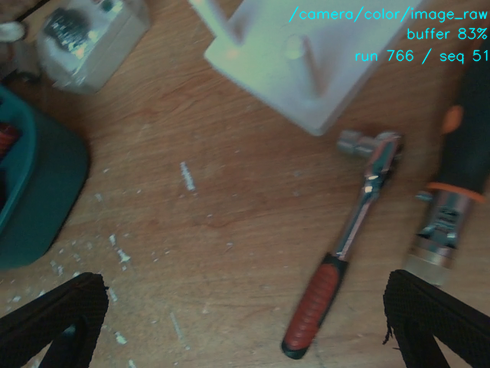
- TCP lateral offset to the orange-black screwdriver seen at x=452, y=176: 11.1 centimetres right.
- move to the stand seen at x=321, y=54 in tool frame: 5.2 centimetres right / 5.9 centimetres up / 15.7 centimetres forward.
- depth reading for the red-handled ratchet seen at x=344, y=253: 17.9 centimetres.
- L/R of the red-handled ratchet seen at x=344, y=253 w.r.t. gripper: Right.
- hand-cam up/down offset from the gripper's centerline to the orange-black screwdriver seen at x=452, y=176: 0.4 centimetres up.
